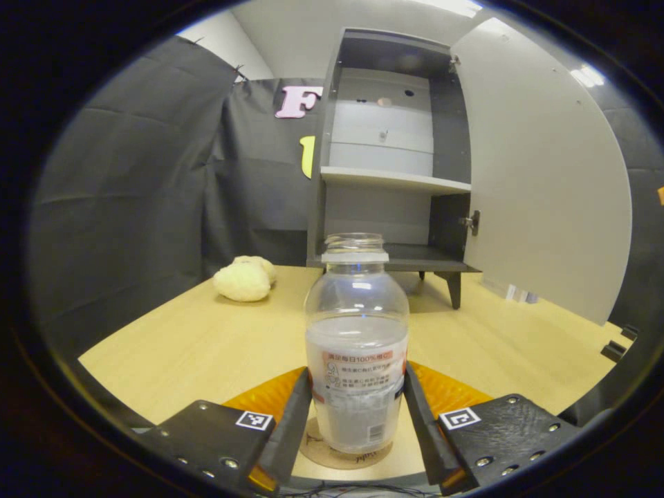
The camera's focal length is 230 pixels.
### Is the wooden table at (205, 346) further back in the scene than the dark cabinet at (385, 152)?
no

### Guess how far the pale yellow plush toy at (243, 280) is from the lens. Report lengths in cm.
The pale yellow plush toy at (243, 280) appears at a camera distance of 47.6cm.

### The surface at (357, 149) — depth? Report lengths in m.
The surface at (357, 149) is at a depth of 0.650m.

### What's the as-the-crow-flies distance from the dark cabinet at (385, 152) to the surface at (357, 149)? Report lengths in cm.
The dark cabinet at (385, 152) and the surface at (357, 149) are 9.3cm apart.

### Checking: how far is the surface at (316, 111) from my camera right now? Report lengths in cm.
The z-distance from the camera to the surface at (316, 111) is 110.9cm.

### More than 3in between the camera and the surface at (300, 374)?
yes

